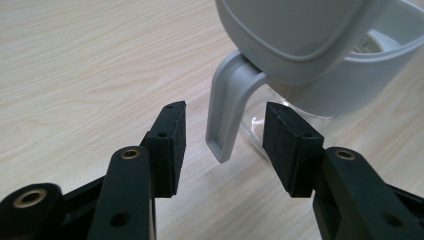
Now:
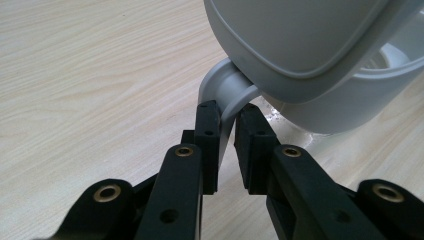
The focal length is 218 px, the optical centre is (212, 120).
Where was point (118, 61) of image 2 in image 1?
[144, 58]
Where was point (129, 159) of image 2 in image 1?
hidden
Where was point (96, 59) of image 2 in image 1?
[123, 56]
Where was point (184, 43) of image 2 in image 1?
[204, 41]
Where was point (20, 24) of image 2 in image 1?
[54, 25]
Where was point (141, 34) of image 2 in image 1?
[164, 33]
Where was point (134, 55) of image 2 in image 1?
[158, 52]
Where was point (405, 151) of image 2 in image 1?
[421, 142]
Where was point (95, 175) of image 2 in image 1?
hidden
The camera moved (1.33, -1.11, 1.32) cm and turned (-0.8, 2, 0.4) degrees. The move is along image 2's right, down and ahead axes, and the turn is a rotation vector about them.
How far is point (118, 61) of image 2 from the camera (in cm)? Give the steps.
Same point in image 1: (144, 58)
Lens distortion: small
Corrected for the turn = (144, 58) rotated by (0.8, -2, -0.4) degrees = (135, 54)
Disparity in x = 135 − 118 = 17 px
Pixels from centre = 135 − 212 = -77 px
Depth = (focal length × move right − pixels from centre × move ahead) / disparity = (218 × 1.33 − (-77) × 1.32) / 17 = (289.94 − (-101.64)) / 17 = 391.58 / 17 = 23.0 cm
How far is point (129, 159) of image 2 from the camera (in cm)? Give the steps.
Same point in image 1: hidden, so can't triangulate
Estimated depth ≈ 16.5 cm
